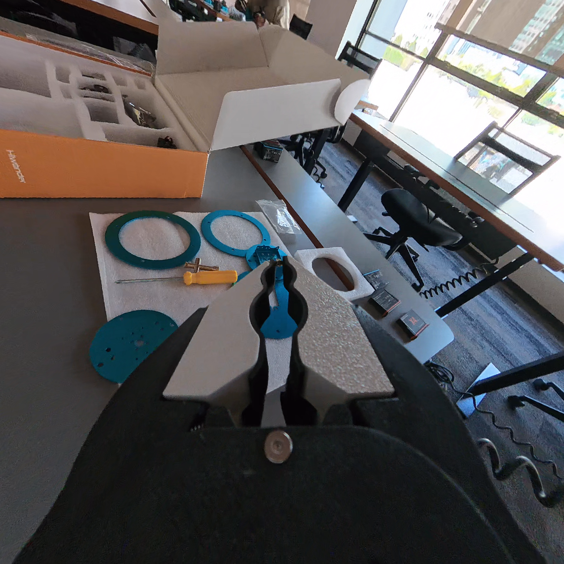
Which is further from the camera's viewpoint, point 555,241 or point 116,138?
point 555,241

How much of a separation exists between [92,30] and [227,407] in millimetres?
1558

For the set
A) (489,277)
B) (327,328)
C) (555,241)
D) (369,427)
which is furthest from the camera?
(489,277)

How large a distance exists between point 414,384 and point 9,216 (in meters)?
0.442

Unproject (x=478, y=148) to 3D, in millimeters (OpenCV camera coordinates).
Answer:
(1270, -867, 1533)

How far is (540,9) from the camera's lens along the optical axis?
2091 mm

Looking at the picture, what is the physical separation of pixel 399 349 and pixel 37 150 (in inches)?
16.55

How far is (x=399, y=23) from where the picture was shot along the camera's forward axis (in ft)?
9.835

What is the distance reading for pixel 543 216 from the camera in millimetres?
2343

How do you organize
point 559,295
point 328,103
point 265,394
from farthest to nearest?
1. point 559,295
2. point 328,103
3. point 265,394

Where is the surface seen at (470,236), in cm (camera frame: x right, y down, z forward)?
(81.2, -19.8, 101.8)

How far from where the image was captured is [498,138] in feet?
4.810

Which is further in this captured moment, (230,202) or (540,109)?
(540,109)

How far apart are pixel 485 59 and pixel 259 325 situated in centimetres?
389.7

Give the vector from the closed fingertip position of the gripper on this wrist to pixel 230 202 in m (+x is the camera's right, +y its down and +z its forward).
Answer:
(-0.101, -0.145, 0.316)

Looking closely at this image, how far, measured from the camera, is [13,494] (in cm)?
16.2

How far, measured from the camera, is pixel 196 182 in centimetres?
41.5

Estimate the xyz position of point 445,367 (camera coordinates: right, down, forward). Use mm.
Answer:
(958, 501, 1389)

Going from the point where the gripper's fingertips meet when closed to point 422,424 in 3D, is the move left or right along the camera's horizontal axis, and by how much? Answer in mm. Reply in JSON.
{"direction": "right", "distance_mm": 36}

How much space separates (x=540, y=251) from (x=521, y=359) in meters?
1.389

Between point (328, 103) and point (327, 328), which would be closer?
point (327, 328)

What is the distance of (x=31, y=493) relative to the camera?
0.540 ft

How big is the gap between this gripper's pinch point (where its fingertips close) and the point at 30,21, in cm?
166.0

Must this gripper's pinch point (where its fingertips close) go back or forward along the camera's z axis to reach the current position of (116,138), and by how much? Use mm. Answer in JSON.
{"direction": "forward", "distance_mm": 221}

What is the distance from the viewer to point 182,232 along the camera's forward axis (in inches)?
14.45

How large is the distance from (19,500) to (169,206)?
366 mm

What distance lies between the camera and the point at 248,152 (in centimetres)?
64.8
